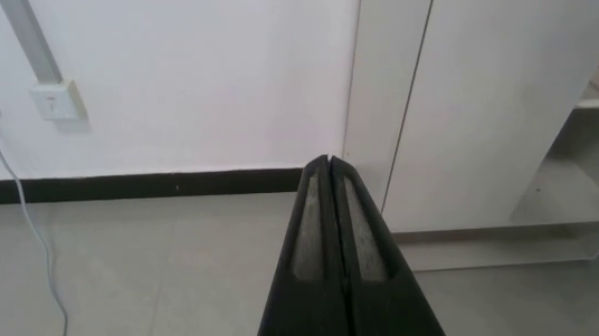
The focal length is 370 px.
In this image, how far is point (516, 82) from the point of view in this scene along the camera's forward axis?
16.68 inches

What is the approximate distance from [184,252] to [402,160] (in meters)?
0.447

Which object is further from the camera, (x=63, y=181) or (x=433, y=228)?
(x=63, y=181)

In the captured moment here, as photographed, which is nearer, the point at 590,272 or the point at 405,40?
the point at 405,40

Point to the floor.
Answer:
(144, 270)

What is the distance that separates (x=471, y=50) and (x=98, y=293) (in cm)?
68.1

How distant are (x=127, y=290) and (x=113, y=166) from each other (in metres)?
0.249

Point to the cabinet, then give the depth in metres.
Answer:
(479, 102), 0.434 metres

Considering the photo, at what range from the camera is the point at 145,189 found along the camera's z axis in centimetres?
75.3

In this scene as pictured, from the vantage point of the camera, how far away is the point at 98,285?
25.04 inches

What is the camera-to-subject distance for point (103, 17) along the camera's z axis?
1.852ft

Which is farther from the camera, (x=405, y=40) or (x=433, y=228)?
(x=433, y=228)

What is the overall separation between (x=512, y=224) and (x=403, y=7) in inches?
16.62

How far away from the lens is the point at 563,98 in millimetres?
448

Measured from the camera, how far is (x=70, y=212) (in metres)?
0.740

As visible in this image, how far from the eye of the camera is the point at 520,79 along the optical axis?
423mm

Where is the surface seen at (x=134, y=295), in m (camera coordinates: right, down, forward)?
(-0.290, 0.224, 0.625)

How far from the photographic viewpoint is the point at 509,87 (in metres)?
0.428

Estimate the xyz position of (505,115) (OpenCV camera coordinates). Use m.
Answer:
(0.257, -0.065, 0.453)
